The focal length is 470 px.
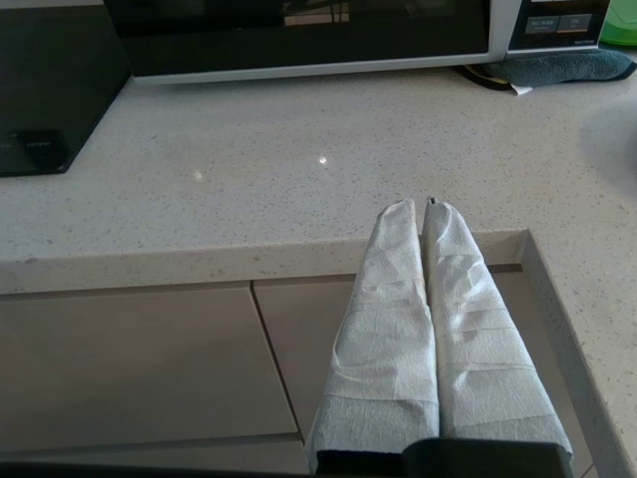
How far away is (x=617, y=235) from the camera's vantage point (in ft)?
1.012

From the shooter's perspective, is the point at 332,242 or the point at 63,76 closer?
the point at 332,242

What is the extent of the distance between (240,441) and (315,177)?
0.340 meters

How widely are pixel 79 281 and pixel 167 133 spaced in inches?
6.75

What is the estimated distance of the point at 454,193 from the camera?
1.183 ft

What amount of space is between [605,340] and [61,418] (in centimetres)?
51.6

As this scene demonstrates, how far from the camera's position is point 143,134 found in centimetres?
46.7

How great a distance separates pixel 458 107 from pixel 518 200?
0.481ft

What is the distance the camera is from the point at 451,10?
1.417ft

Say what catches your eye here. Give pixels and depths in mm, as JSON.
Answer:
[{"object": "dark cloth", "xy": [558, 66], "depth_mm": 457}, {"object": "notch", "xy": [543, 269], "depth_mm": 299}]

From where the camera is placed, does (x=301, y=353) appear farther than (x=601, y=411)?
Yes

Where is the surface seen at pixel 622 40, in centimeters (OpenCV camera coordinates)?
(35.7, -23.4, 50.7)

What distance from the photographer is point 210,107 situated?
496mm

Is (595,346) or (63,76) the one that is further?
(63,76)

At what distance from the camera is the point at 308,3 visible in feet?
1.426

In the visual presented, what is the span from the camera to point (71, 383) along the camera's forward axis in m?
0.458

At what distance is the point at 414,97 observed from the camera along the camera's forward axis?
0.470 metres

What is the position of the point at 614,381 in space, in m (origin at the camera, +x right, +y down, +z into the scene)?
(0.162, 0.078, 0.236)
